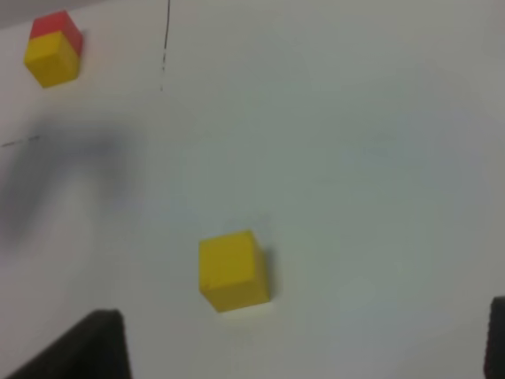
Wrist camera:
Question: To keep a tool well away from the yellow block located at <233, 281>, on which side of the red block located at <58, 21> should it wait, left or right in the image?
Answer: Left

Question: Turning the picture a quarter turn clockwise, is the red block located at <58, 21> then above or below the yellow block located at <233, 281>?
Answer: Above

